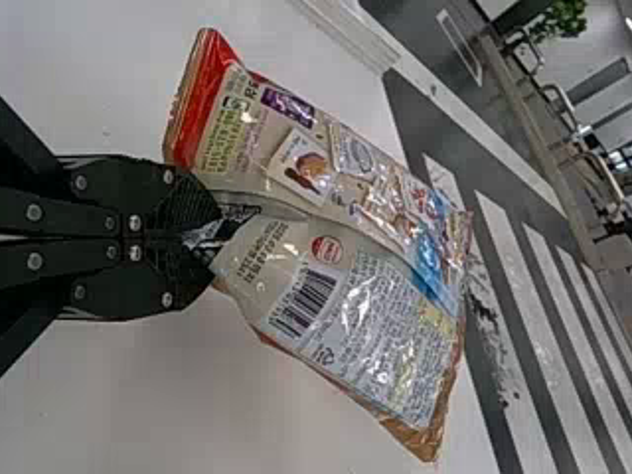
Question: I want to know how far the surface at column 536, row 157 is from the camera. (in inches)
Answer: 244.9

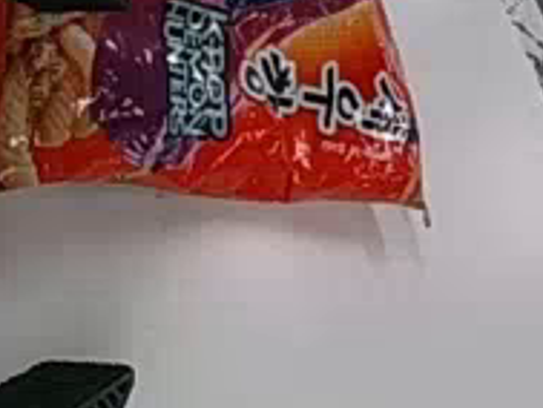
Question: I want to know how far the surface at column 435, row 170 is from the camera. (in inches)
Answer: 15.1

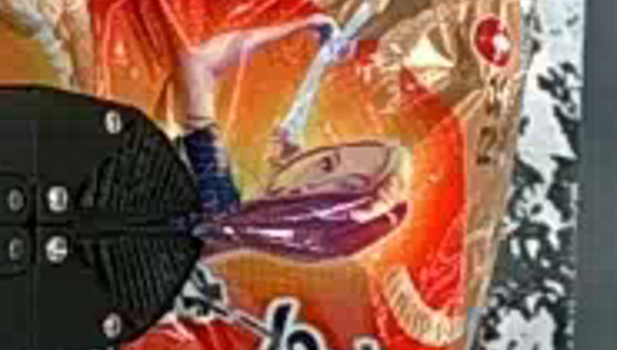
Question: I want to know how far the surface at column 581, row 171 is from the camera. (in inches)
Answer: 81.1

